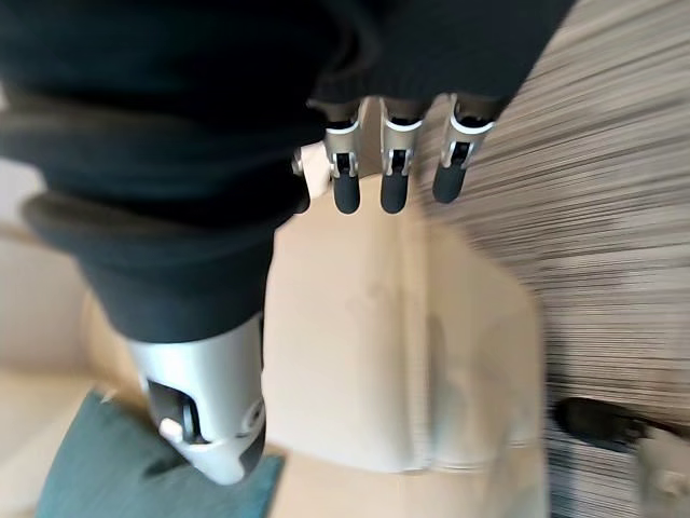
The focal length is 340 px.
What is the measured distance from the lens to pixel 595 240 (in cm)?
56.9

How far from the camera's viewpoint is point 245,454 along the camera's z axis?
0.081 m

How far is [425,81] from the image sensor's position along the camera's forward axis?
6.7cm

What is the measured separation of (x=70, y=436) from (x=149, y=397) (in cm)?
73.2

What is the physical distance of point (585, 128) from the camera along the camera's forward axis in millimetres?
607

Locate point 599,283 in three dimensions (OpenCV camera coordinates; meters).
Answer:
(0.437, 0.014, 0.556)

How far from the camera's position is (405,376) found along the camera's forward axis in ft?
0.988

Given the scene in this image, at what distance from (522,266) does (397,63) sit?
26.11 inches

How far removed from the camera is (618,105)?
0.581m

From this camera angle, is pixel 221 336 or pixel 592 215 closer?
pixel 221 336

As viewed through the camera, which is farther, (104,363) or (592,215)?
(104,363)

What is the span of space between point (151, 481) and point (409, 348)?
42.5 centimetres

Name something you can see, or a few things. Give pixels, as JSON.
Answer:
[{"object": "blue cushion", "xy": [109, 475]}]

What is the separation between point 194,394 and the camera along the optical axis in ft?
0.214

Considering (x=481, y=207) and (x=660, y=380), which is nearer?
(x=660, y=380)

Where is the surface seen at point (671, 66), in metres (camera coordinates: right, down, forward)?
(0.551, -0.337, 0.540)

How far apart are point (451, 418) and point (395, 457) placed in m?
0.070

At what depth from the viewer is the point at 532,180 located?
648 mm
